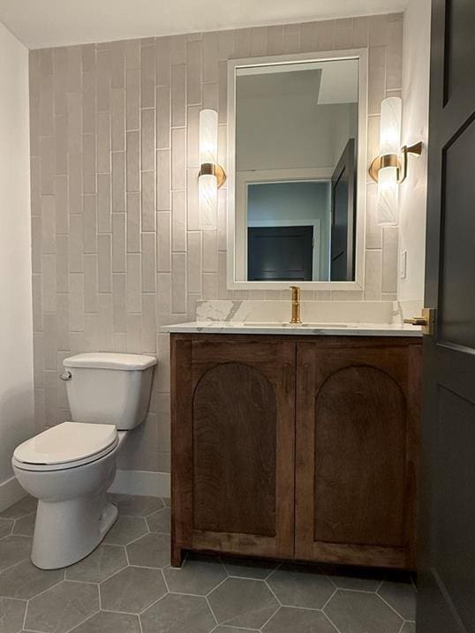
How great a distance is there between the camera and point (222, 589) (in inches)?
57.2

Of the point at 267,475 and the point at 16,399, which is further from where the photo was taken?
the point at 16,399

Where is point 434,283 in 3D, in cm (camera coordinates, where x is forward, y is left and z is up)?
(111, -52, 9)

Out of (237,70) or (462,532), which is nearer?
(462,532)

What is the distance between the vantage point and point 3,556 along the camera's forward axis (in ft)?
5.31

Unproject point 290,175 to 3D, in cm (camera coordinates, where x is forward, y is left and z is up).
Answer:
(203, -25, 68)

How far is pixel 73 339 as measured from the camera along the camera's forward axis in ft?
7.25

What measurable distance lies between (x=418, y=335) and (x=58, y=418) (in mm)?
1842

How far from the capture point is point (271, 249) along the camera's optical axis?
204cm

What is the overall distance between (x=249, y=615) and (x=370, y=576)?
493mm

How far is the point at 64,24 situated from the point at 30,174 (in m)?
0.72

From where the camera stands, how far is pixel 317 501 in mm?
1465

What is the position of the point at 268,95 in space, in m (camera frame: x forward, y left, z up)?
(2.04, -0.15, 1.06)

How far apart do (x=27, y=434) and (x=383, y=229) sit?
209 cm

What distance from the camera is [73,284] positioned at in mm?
2200

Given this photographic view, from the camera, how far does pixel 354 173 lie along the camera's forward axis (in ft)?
6.46

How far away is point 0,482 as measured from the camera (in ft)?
6.55

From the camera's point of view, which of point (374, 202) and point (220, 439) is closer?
point (220, 439)

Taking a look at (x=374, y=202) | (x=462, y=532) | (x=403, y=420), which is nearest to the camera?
(x=462, y=532)

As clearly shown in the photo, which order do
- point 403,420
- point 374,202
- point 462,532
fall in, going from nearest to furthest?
point 462,532, point 403,420, point 374,202

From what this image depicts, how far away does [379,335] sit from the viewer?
1417 mm

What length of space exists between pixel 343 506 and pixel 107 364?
3.84 feet

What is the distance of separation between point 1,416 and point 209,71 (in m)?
1.96
